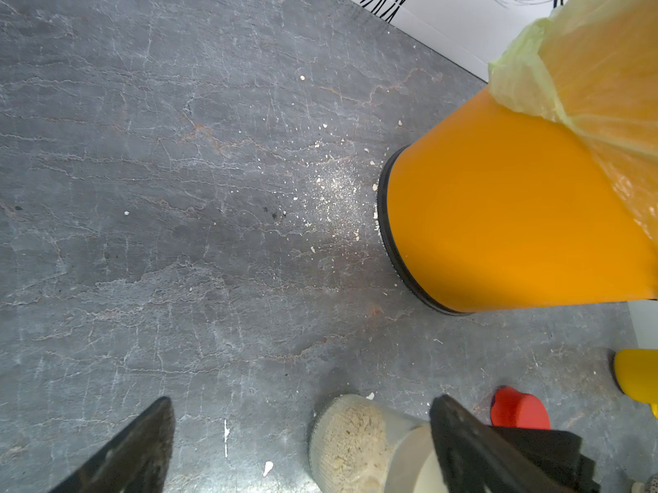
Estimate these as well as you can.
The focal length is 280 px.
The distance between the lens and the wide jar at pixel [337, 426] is 229 millimetres.
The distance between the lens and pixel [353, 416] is 230 millimetres.
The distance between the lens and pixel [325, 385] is 270 millimetres.
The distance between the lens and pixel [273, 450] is 234 millimetres.
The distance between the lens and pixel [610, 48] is 172 millimetres.
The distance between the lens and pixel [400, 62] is 451 millimetres.
